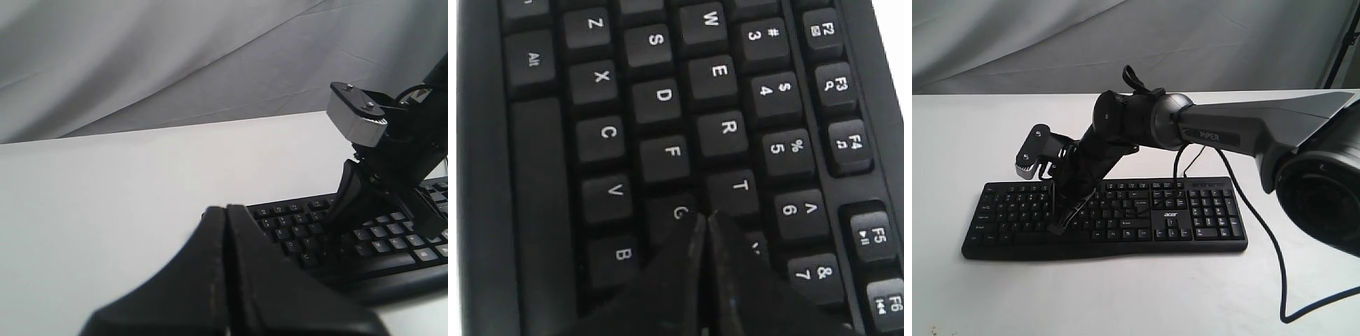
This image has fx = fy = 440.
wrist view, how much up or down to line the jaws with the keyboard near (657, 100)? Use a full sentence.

Seen from the wrist camera, the keyboard near (657, 100) sits off the gripper axis vertically, at 0.038 m up.

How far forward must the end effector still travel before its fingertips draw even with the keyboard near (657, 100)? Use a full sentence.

Counting only the direction the gripper points, the keyboard near (657, 100) is ahead of the jaw tips by 0.034 m.

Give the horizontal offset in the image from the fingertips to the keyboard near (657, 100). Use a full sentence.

The side offset from the fingertips to the keyboard near (657, 100) works out to 0.015 m left.

